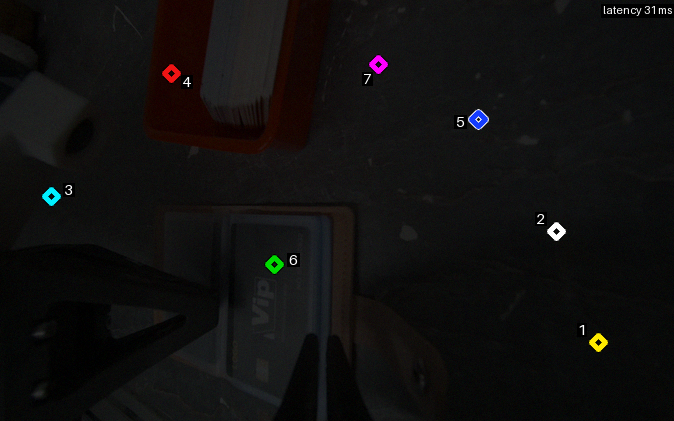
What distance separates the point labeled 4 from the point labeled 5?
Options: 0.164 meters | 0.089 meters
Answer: 0.164 meters
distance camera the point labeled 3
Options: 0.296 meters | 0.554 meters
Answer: 0.296 meters
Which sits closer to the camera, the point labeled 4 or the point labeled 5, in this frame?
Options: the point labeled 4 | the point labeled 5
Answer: the point labeled 5
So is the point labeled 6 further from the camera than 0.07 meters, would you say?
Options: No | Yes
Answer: Yes
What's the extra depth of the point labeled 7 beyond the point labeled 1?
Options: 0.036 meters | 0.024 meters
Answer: 0.036 meters
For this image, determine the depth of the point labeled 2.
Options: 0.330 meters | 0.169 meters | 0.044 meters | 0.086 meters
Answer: 0.086 meters
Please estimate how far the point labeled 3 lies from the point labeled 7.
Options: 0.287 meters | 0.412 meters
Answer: 0.412 meters
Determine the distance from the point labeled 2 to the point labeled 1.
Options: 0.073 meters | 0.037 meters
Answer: 0.037 meters
